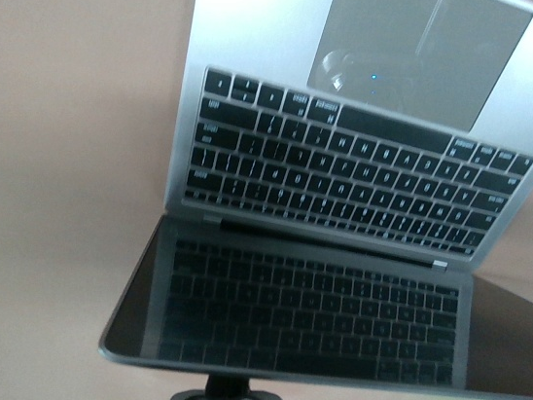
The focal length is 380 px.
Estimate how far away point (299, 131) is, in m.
0.280
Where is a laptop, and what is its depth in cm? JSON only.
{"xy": [365, 138], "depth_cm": 28.6}
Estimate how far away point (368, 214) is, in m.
0.321
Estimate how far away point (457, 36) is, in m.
0.254
